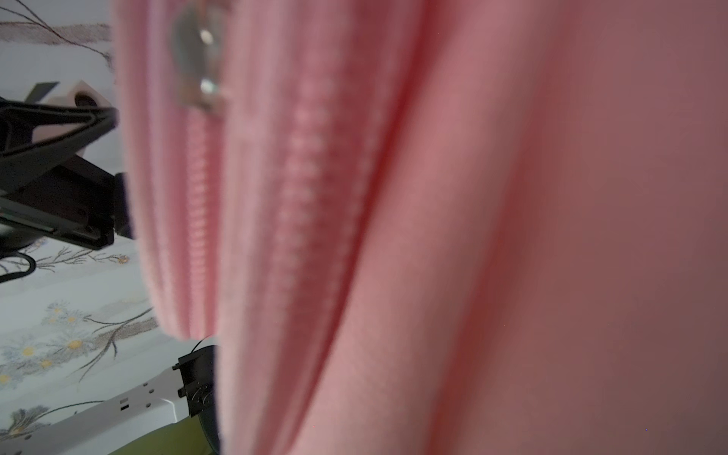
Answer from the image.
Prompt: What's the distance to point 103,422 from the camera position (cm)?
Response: 36.7 cm

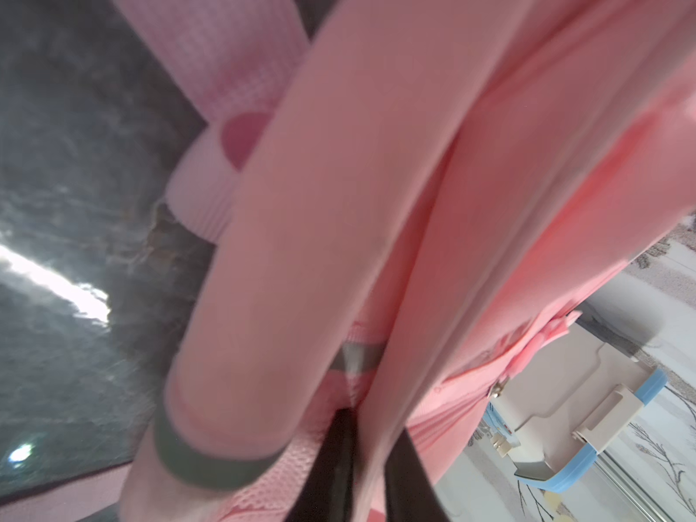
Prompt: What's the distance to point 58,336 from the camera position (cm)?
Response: 8.1 cm

